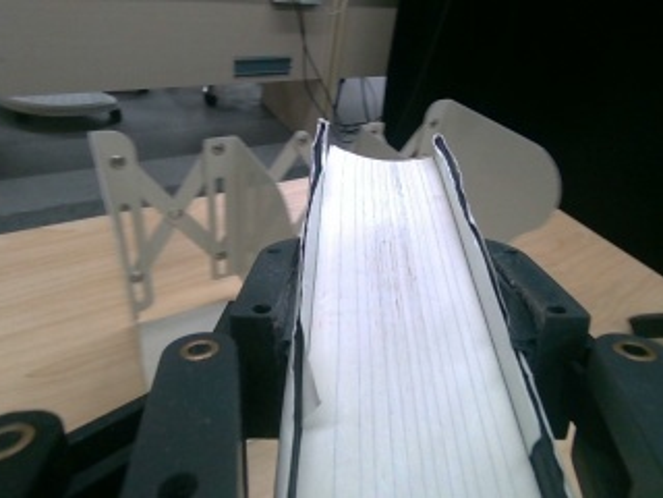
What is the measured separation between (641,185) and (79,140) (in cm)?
193.7

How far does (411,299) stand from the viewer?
92mm

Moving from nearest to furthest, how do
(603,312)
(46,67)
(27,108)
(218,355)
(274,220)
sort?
(218,355)
(274,220)
(603,312)
(46,67)
(27,108)

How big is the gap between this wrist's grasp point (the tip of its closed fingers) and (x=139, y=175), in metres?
0.241

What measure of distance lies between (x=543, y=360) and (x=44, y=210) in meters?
1.678

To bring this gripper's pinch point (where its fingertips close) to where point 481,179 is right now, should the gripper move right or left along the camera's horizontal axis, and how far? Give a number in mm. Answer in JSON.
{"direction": "right", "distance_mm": 123}

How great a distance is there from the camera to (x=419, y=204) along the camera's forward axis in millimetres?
131

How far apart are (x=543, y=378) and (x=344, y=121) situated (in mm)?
2146

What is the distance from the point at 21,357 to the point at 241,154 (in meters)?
0.224

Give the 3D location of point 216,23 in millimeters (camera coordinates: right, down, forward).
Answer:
(-365, -714, 1421)

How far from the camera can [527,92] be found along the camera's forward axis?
1309 millimetres

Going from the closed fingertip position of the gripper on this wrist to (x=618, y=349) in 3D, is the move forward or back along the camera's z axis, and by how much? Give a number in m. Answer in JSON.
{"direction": "back", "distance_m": 0.045}

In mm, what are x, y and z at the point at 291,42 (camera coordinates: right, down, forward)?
(-141, -724, 1570)

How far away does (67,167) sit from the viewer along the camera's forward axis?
65.16 inches

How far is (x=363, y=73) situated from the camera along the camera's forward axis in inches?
70.52

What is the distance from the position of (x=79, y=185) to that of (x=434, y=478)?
1779 mm

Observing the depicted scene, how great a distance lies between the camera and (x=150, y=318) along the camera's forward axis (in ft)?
1.250

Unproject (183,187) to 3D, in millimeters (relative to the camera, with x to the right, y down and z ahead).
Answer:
(-108, -45, 328)

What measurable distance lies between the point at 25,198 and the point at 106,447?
68.11 inches

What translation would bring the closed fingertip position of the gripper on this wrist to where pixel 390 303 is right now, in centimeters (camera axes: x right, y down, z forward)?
(0.0, 0.5, -2.2)

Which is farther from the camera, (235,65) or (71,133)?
(71,133)

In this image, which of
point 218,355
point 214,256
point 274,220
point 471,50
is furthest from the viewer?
point 471,50

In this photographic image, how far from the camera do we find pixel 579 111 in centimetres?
116.9

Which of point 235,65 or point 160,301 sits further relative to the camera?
point 235,65

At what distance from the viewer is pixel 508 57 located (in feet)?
4.427

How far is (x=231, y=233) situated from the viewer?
36.5 centimetres

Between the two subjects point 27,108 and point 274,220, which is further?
point 27,108
